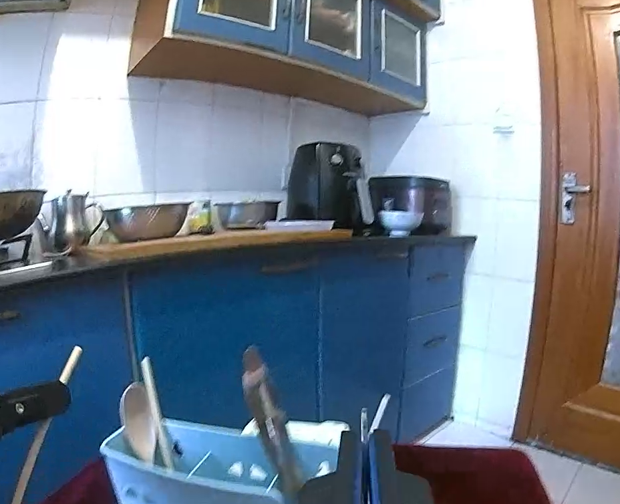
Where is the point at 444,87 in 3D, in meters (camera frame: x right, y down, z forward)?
(0.532, -0.714, 1.570)

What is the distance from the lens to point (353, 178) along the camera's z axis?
4.234 ft

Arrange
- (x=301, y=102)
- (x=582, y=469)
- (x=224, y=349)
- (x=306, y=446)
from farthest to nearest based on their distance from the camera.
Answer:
1. (x=301, y=102)
2. (x=582, y=469)
3. (x=224, y=349)
4. (x=306, y=446)

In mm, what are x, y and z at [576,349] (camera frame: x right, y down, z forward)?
(944, 312, 1206)

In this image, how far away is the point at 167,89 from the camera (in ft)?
3.985

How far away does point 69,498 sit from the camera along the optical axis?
0.351 meters

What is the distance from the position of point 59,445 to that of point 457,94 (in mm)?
1724

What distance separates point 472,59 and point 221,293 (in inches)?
54.12

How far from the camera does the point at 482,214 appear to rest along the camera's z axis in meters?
1.486

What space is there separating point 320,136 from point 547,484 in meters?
1.596

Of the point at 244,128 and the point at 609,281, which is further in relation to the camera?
the point at 244,128

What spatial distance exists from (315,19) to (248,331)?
0.994 metres

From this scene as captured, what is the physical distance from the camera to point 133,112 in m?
1.146

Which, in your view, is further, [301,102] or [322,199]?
[301,102]

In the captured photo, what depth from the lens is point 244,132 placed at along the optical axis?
142.9 centimetres

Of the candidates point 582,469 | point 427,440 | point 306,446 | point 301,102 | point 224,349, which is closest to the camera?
point 306,446

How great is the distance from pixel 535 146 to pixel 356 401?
43.46 inches

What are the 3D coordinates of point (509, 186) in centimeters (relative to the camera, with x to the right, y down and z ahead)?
(73.0, -27.5, 140.1)

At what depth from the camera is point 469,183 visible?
5.000 feet

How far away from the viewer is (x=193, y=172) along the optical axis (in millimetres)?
1310

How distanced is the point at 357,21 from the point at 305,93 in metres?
0.342

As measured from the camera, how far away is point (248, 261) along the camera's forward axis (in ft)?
2.829

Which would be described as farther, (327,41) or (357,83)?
(357,83)
